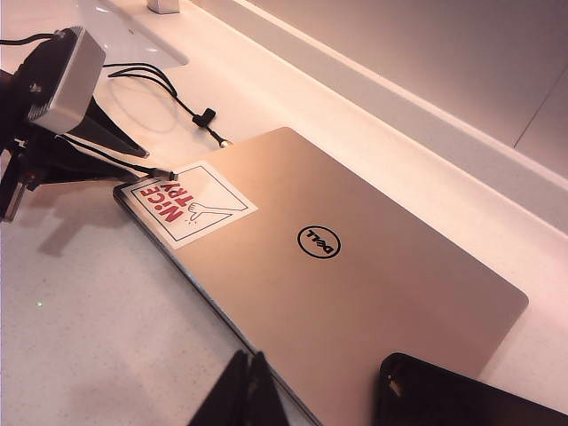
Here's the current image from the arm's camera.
> In a Cartesian frame with y pointing up over the image, would subtracting the y of the red-lettered sticker at pixel <190, 208> from the y of the silver Dell laptop at pixel <330, 280> give a negative or positive number?
Negative.
> Should a gripper that must stay clear of the red-lettered sticker at pixel <190, 208> avoid moving left from the black phone at pixel <417, 392>, as seen by the camera?
Yes.
> Printing this photo line by line beginning at the top, would the black phone at pixel <417, 392> start printing earlier than the red-lettered sticker at pixel <190, 208>?
No.
> If a crop box centered on the silver Dell laptop at pixel <330, 280> were slid until it was centered on the red-lettered sticker at pixel <190, 208>, would it slide left or right?
Left.
> If I push the black phone at pixel <417, 392> from its right side, will it move away from the centre or toward the centre of the photo?
Toward the centre.
